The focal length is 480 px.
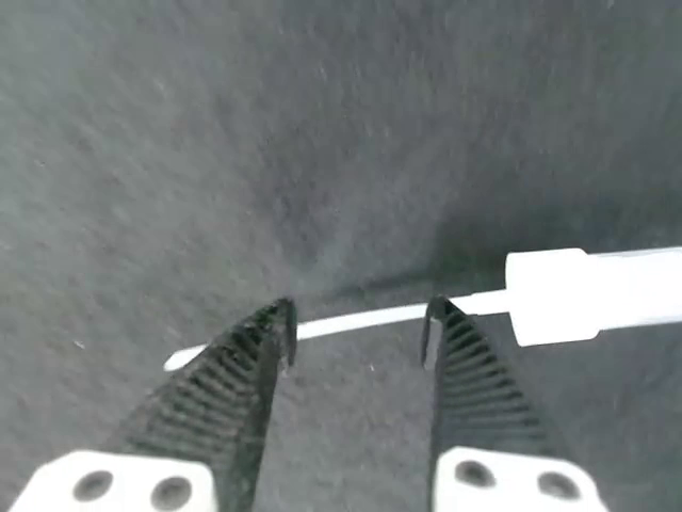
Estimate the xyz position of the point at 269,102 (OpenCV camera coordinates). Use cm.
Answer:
(-1.6, -3.6, 11.8)

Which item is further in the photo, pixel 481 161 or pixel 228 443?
pixel 481 161

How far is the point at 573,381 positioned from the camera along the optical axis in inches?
5.45

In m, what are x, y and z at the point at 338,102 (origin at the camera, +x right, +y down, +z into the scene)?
(0.001, -0.035, 0.117)

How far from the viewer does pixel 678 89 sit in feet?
0.358

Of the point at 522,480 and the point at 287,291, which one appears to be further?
the point at 287,291

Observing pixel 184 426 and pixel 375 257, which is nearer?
pixel 184 426

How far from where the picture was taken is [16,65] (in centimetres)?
11.7

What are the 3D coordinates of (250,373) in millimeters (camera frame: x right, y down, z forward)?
(-17, 26, 101)

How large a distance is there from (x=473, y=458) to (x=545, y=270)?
60 mm

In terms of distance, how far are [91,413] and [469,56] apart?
0.155 meters

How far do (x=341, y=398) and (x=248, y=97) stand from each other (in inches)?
3.59

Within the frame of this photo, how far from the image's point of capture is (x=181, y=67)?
11.6 centimetres

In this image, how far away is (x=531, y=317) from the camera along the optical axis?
12.2 cm

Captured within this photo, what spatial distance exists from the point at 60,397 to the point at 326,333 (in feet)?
0.298

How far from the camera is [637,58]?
0.353 ft

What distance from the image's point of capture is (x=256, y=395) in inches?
3.82

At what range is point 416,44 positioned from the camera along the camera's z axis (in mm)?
111

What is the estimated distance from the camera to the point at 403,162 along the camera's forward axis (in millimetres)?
121

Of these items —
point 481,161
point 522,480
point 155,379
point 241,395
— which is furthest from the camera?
point 155,379

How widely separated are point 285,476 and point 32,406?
8.6cm

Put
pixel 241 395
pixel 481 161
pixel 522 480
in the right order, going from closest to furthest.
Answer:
1. pixel 522 480
2. pixel 241 395
3. pixel 481 161

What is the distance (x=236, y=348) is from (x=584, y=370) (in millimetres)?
98
